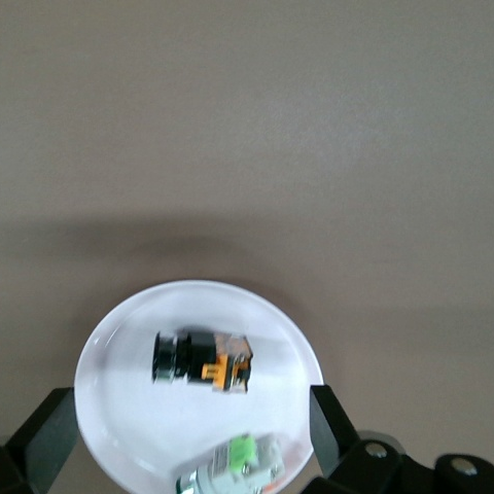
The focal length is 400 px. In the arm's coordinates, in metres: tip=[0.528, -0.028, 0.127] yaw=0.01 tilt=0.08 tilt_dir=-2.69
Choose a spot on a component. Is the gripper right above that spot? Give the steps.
Component: at (210, 357)
Spot straight below the gripper: (214, 304)
Offset right in the image ~ -0.001 m
Offset up in the image ~ -0.028 m
Image right, in the arm's axes = (cos(yaw), sin(yaw)) = (cos(0.01), sin(0.01)) = (1.000, 0.010)
Image up, in the arm's axes = (-sin(yaw), cos(yaw)) = (-0.010, 1.000)
Move = offset right * image right + offset up * image up = -0.001 * (1.000, 0.010) + (-0.028) * (-0.010, 1.000) = (-0.001, -0.028) m
Goal = tip + move = (0.528, -0.028) + (-0.001, -0.028) = (0.527, -0.056) m
Distance to move = sqrt((-0.001)**2 + (-0.028)**2) = 0.028 m
Lined up (within 0.02 m)? 0.028 >= 0.02, so no
